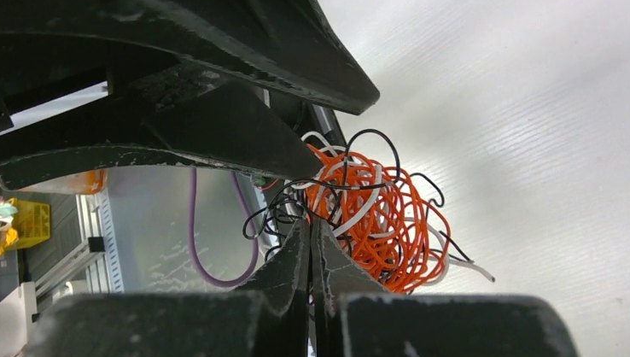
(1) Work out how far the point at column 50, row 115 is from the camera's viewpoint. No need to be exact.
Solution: 0.13 metres.
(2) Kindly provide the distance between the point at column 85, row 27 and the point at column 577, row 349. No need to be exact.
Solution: That's roughly 0.35 metres.
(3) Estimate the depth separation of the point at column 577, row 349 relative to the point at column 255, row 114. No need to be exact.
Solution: 0.10 metres.
